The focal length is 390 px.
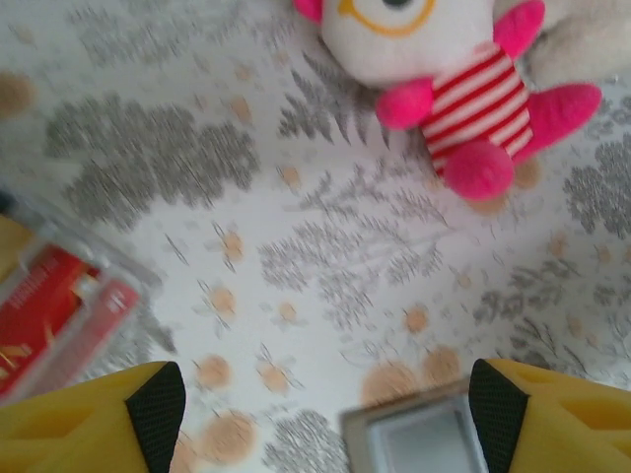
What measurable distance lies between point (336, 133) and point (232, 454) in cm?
22.2

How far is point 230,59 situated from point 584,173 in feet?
1.00

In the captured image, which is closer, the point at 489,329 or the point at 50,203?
the point at 50,203

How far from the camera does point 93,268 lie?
0.20 m

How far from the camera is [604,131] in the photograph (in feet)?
1.12

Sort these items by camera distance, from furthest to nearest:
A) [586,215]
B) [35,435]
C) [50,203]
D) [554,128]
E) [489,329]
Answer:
1. [586,215]
2. [489,329]
3. [554,128]
4. [50,203]
5. [35,435]

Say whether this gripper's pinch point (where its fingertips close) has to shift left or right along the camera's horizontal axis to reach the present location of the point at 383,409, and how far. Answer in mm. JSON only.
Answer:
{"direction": "right", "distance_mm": 40}

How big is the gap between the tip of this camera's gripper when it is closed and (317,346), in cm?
16.0

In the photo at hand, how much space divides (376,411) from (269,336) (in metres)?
0.09

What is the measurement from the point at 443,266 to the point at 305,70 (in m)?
0.18

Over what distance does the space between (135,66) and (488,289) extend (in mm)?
295

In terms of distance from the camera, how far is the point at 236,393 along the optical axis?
0.767ft

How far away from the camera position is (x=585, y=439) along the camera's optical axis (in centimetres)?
5.6

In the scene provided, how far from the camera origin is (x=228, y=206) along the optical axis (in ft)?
0.83

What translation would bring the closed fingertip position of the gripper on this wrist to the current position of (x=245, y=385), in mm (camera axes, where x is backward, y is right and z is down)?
(-142, -47, 57)

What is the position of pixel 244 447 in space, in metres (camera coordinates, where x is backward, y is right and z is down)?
(-0.229, -0.045, 0.127)

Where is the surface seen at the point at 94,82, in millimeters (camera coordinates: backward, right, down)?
(-247, -146, -101)

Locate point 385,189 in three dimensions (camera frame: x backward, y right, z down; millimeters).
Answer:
(-281, 48, -35)

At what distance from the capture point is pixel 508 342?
0.28m

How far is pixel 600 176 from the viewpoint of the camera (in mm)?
330

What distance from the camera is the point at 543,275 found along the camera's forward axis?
0.30 meters

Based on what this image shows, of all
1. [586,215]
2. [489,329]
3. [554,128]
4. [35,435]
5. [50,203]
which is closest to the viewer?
[35,435]

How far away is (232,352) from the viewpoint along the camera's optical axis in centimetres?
23.7

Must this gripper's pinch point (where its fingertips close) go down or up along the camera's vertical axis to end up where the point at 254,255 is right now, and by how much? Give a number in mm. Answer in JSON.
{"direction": "up", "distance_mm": 22}

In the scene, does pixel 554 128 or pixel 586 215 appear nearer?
pixel 554 128

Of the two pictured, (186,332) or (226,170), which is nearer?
(186,332)

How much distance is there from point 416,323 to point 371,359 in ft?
0.14
